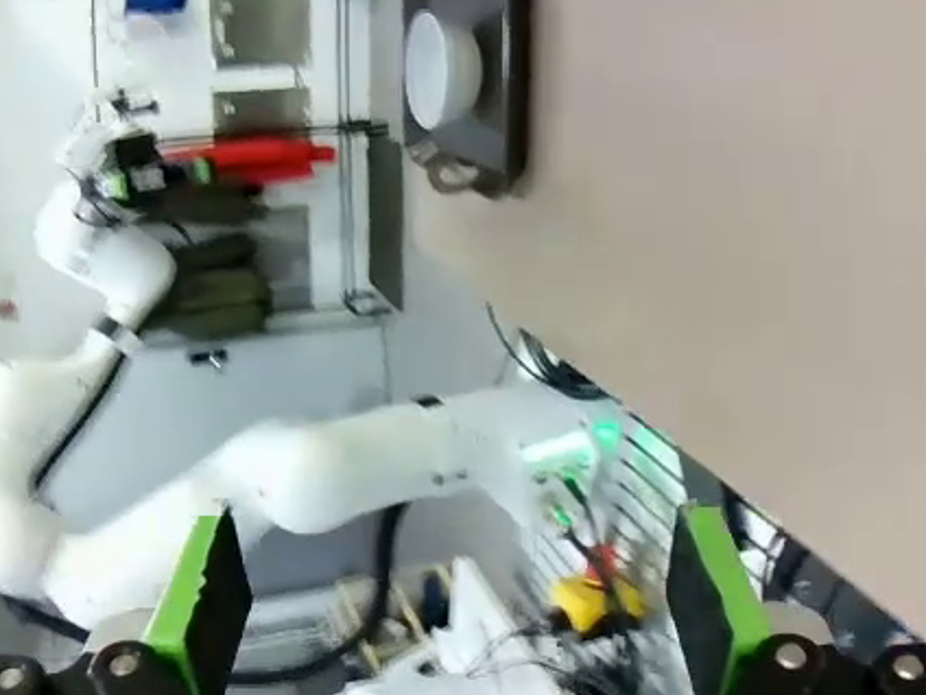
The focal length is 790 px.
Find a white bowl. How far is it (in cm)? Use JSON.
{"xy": [442, 57], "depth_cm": 67.7}
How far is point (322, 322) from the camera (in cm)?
427.5
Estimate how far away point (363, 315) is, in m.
4.34
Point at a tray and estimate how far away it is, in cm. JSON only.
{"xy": [475, 151], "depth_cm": 73.7}
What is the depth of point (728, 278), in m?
0.45
